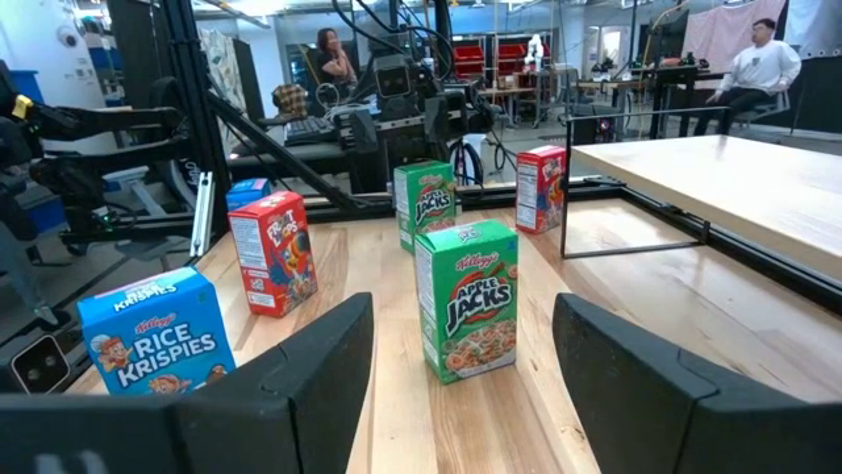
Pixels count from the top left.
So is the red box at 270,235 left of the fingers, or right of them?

left

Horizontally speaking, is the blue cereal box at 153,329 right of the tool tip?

nope

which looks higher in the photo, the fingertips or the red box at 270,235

the red box at 270,235

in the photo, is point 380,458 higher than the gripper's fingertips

nope

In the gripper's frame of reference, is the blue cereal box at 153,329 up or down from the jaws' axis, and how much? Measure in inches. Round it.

4 down

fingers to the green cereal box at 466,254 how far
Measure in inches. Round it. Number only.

8

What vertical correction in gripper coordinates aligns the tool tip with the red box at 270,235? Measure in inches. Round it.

4 down

